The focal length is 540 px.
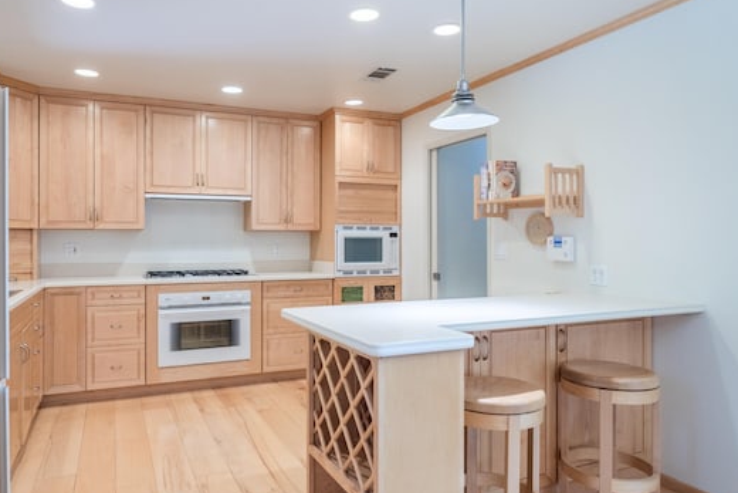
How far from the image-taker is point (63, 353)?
3838 millimetres

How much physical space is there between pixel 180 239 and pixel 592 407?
142 inches

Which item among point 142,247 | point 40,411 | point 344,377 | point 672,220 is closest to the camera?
point 344,377

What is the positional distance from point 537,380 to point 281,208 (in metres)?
3.04

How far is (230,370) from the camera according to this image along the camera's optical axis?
4358mm

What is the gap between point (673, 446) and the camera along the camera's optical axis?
8.76 feet

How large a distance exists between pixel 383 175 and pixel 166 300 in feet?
7.16

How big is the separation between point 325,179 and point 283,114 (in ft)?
2.32

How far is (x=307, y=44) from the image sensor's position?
3178 millimetres

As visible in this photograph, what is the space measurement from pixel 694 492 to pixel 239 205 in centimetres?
398

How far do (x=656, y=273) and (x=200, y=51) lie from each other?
9.35 feet

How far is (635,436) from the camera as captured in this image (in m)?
2.69

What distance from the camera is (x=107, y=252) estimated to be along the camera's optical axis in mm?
4520

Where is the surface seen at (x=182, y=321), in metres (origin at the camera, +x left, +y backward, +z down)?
(1.48, -4.18, 0.59)

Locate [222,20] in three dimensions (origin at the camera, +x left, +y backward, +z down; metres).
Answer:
(0.78, -2.82, -1.20)

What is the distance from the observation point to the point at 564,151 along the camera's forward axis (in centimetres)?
320

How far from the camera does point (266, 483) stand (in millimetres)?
2664

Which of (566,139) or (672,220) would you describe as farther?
(566,139)

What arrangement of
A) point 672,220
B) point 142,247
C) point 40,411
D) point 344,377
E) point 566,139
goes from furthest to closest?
1. point 142,247
2. point 40,411
3. point 566,139
4. point 672,220
5. point 344,377

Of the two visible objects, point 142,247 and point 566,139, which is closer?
point 566,139

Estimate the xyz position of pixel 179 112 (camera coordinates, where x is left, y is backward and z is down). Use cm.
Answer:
(160, -446, -112)

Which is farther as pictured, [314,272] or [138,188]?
[314,272]

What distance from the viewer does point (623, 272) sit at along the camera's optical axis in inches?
112
